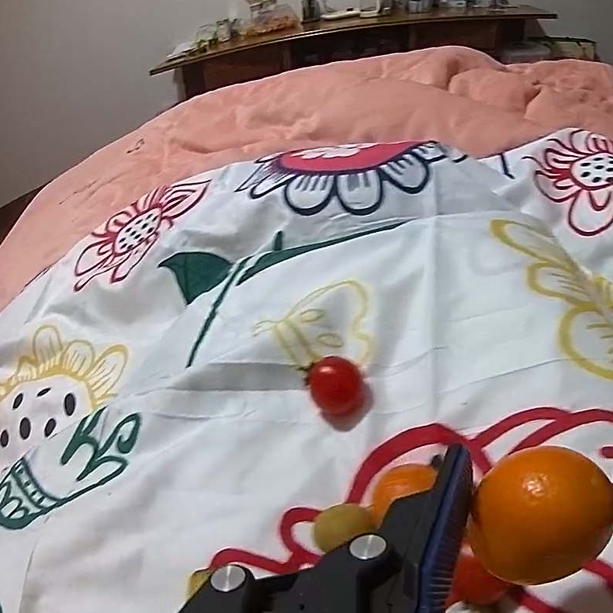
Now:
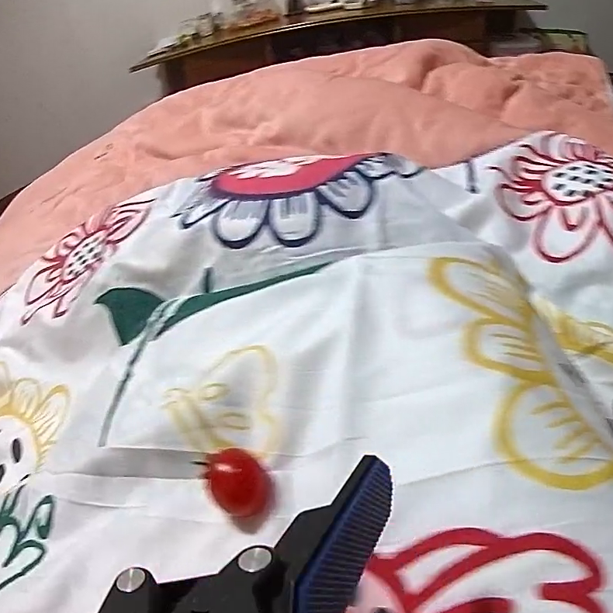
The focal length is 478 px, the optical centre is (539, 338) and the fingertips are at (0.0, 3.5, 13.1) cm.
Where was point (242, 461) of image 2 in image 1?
[343, 366]
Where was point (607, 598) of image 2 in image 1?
out of view
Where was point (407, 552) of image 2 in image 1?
[493, 430]
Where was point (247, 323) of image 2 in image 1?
[331, 267]
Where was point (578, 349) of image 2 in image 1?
[609, 305]
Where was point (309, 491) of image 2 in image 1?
[403, 395]
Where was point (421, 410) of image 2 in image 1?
[497, 326]
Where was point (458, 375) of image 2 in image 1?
[525, 300]
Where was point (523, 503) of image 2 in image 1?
[584, 388]
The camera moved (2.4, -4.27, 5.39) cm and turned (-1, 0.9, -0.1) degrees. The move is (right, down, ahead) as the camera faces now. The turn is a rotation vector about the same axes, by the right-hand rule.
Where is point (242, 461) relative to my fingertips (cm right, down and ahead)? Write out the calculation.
Match in image 1: (343, 366)
Lens distortion: too large to triangulate
Depth ≈ 16.7 cm
Right of the camera ≈ -12.4 cm
Down from the camera ≈ 5.2 cm
From the fingertips = (right, down, depth) − fingertips = (-12.4, 5.2, 16.7) − (0.0, 3.5, 13.1) = (-12.4, 1.7, 3.6) cm
Between the fingers? no
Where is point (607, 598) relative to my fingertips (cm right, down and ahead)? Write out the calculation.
Match in image 1: out of view, so can't triangulate
Depth ≈ 14.9 cm
Right of the camera ≈ 2.4 cm
Down from the camera ≈ 9.2 cm
From the fingertips = (right, down, depth) − fingertips = (2.4, 9.2, 14.9) − (0.0, 3.5, 13.1) = (2.4, 5.7, 1.8) cm
Between the fingers? no
